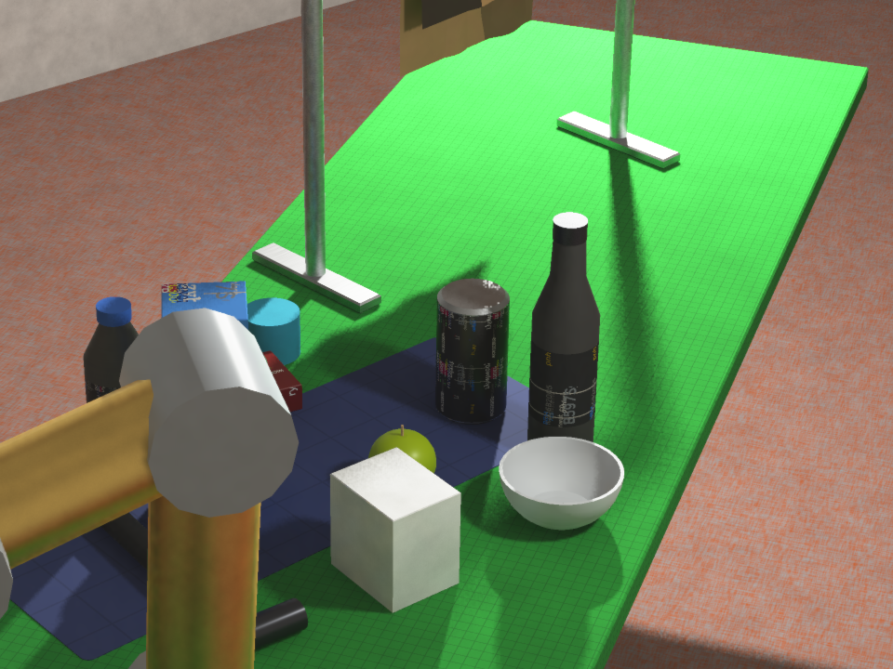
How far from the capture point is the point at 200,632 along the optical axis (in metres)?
1.518

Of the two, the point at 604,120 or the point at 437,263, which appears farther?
the point at 604,120

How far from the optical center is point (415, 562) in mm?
1897

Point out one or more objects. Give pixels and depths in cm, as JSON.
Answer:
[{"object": "can", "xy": [472, 350], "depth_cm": 211.4}, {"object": "bowl", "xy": [561, 480], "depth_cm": 206.0}]

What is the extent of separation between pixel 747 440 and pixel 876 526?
286mm

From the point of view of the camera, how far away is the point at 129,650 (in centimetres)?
185.8

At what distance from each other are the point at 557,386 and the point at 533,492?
0.096 meters

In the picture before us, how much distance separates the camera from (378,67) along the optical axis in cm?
493.8

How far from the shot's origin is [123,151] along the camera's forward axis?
456.0cm

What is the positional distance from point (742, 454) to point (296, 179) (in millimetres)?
1210

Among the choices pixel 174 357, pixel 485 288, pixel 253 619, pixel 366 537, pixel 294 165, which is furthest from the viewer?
pixel 294 165

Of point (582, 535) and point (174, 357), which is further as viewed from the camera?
point (582, 535)

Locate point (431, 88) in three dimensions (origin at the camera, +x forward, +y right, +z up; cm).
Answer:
(282.1, -1.8, 29.6)

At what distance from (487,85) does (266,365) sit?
139.5 cm

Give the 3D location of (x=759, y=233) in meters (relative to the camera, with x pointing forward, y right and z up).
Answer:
(2.503, 0.334, 0.108)

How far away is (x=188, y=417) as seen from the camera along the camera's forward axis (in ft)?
4.650

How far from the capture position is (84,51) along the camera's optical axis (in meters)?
4.839

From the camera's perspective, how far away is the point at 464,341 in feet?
6.922
